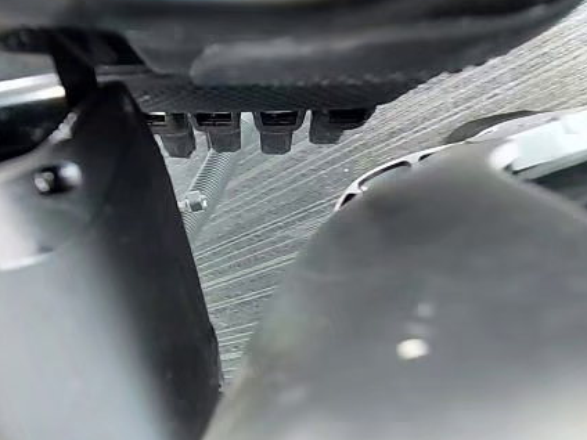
Estimate the distance that separates the point at [158, 62] and the point at [553, 248]. Give it in centimeters. Number only. 8.9
State how much farther from the camera the point at [382, 273] is than the point at [158, 62]. Give it in centimeters. Number only. 2.6
Determine whether the point at [218, 104] or the point at [175, 320] is closer to the camera. point at [175, 320]
Tell me which of the point at [143, 396] and the point at [553, 248] is more distant from the lens. point at [553, 248]
Guess how far the point at [180, 98] is from the lens. Give it in centimeters. Number only. 8.2
What's the distance between the point at [382, 273] and the point at [180, 98] in centimeters? Number only. 5.4
